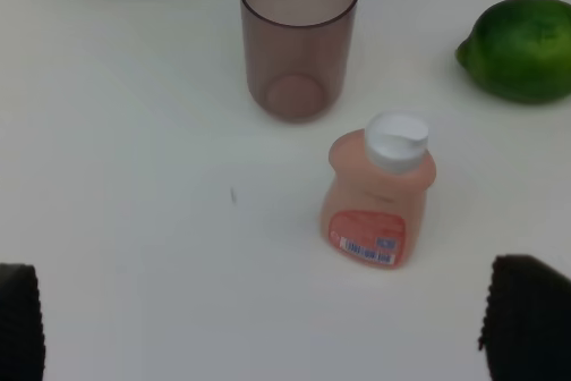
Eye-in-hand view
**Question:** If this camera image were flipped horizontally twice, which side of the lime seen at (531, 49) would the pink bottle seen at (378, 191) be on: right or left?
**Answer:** Left

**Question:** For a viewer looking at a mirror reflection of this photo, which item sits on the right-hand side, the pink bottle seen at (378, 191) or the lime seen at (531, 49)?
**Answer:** The pink bottle

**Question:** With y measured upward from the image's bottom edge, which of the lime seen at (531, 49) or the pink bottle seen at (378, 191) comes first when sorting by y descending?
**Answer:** The lime

